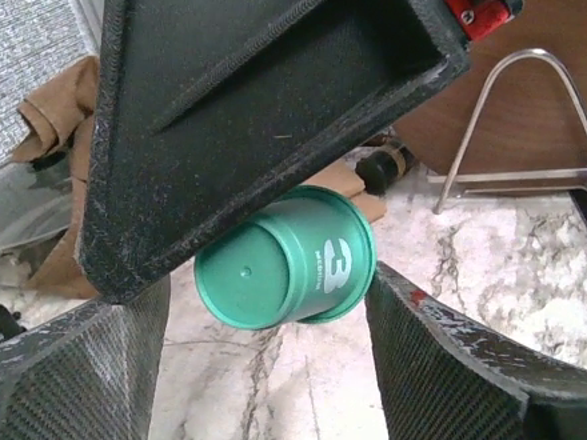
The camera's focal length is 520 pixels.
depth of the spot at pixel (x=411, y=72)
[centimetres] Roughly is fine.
9

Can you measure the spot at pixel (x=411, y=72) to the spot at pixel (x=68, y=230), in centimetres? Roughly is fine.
44

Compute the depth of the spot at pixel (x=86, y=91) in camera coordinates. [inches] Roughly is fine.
21

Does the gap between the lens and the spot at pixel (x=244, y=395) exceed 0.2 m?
Yes

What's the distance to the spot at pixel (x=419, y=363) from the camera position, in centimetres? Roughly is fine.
9

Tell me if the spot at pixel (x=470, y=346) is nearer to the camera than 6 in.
Yes

